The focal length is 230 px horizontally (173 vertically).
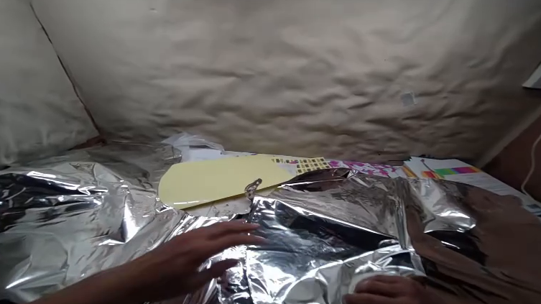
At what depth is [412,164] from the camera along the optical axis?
2.133ft

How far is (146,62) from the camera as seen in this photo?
0.54 metres

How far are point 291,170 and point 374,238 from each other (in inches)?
11.52

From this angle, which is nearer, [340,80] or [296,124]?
[340,80]

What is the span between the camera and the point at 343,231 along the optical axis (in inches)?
17.08

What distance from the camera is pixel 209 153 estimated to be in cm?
68.7

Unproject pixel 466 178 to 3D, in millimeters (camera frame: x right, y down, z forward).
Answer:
(512, 92, 571)

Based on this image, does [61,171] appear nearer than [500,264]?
No

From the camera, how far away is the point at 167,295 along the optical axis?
0.25 m

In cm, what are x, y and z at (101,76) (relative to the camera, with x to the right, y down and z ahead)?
(-43.6, -25.7, 60.0)

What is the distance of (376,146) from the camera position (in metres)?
0.66

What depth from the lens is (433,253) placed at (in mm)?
406

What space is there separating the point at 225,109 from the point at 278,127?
15.8 centimetres

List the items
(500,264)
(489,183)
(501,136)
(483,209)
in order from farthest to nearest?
(501,136) > (489,183) > (483,209) > (500,264)

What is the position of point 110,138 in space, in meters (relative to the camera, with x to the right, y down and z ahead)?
(-0.512, -0.056, 0.735)

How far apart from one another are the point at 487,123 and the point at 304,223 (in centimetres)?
61.5

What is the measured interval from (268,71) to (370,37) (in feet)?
0.76

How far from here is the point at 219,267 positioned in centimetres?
27.5

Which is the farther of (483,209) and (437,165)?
(437,165)

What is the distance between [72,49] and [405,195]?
3.083ft

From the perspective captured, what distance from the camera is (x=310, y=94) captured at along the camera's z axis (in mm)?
561

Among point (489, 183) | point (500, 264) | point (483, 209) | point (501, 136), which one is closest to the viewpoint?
point (500, 264)

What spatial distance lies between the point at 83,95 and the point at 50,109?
0.13 m
